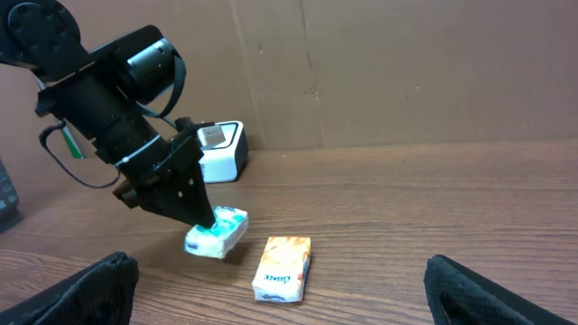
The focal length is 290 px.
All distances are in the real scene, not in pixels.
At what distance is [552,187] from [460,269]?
1.461 feet

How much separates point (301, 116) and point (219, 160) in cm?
20.1

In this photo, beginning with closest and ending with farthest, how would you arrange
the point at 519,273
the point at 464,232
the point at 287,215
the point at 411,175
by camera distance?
the point at 519,273
the point at 464,232
the point at 287,215
the point at 411,175

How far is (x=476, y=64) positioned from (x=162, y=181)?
1.733ft

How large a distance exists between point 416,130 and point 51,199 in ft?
2.682

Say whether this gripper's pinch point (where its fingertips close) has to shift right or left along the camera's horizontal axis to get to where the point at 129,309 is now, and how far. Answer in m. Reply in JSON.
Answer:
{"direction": "left", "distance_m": 0.050}

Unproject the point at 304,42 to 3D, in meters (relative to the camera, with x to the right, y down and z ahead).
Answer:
(0.036, -0.231, 0.570)

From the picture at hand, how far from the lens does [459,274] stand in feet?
0.255

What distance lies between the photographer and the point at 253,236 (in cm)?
41.6

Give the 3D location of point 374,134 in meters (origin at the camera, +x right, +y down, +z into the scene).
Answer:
(0.182, -0.057, 0.608)

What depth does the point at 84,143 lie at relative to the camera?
93.4 cm

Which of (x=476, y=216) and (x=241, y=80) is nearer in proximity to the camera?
(x=476, y=216)

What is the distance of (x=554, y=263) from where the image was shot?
0.952 ft

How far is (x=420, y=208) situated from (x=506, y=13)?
0.340 m

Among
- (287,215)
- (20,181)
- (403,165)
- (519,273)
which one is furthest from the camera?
(20,181)

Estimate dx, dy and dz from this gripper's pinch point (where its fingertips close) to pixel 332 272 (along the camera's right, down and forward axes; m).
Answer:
(0.053, 0.091, 0.237)

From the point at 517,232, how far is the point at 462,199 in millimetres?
80

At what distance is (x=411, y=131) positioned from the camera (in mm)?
582

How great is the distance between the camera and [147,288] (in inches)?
14.15

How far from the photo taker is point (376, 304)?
0.935 ft

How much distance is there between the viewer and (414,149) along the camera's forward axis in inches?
22.39

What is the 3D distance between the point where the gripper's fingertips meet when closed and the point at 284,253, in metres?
0.247

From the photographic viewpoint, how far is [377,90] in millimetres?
568

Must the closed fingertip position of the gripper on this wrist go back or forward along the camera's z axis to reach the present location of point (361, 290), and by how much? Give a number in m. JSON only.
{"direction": "forward", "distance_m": 0.208}

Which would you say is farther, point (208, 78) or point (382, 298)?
point (208, 78)

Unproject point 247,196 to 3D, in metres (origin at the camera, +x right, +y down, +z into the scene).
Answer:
(-0.070, 0.062, 0.521)

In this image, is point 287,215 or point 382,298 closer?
point 382,298
